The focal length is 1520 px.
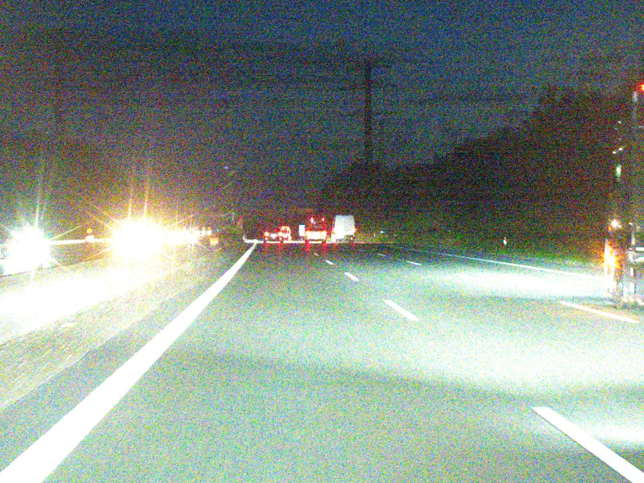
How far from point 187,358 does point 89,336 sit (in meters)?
3.33

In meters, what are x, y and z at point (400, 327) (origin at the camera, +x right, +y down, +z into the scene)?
(1.15, 1.25, 22.04)

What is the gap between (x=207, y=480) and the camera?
29.3 feet

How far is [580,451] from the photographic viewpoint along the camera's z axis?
1018 centimetres

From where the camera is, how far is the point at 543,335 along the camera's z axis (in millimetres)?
20641

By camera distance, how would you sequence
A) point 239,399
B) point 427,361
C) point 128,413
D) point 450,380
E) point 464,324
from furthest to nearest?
point 464,324, point 427,361, point 450,380, point 239,399, point 128,413

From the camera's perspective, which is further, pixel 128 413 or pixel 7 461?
pixel 128 413

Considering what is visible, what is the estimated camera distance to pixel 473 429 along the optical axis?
11272mm

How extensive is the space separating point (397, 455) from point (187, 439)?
1.52 m

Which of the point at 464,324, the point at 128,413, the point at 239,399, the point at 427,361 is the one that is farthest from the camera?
the point at 464,324

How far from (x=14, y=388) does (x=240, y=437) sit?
3747mm

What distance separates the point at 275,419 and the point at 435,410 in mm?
1441

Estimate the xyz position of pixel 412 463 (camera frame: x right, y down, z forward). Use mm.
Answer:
(573, 1395, 9576)

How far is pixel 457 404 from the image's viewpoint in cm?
1281

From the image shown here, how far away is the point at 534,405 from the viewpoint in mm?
12787

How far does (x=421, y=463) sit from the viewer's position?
31.7 ft

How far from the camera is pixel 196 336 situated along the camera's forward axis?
19.9 metres

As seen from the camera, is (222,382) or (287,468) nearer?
(287,468)

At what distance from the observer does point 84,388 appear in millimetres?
13765

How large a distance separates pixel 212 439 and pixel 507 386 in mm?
4390

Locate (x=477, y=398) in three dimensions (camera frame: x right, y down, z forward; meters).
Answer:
(1.36, 1.37, 13.27)

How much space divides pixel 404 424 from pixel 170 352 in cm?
648

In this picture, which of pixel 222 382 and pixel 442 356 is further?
pixel 442 356
